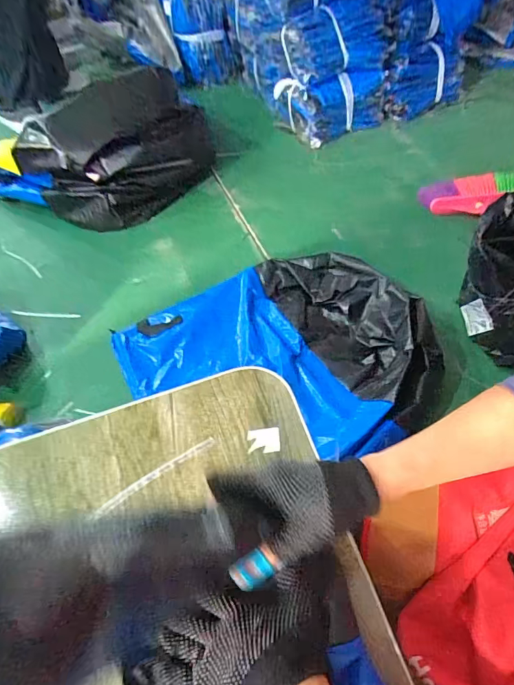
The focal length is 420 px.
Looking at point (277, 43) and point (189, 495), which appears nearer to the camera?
point (189, 495)

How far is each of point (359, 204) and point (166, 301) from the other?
27.64 inches

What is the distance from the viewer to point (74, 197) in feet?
5.284

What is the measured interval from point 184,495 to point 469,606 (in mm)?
309

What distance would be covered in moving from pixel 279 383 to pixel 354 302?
66.9cm

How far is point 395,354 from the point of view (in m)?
0.982

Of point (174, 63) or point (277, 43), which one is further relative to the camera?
point (174, 63)

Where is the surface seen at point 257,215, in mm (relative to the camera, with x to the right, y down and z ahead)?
(32, -376, 1605)

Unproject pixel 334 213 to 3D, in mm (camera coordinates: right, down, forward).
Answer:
(281, -381, 1525)

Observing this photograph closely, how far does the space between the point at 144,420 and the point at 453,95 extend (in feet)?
6.903

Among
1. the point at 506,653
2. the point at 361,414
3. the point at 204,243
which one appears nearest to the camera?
the point at 506,653

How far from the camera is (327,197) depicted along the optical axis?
160.0cm

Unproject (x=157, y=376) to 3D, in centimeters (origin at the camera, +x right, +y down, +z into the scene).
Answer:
(-23.5, 11.8, 116.3)

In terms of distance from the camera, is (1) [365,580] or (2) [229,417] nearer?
(1) [365,580]

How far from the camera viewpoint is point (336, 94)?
5.815 ft

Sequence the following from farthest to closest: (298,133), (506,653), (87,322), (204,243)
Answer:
1. (298,133)
2. (204,243)
3. (87,322)
4. (506,653)

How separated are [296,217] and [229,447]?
1258mm

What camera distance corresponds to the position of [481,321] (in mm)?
957

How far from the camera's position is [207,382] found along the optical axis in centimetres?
52.0

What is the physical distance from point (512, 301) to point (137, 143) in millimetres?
1235

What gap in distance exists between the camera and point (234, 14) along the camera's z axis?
6.671ft

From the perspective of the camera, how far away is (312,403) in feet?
3.224

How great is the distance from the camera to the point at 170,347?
1204mm
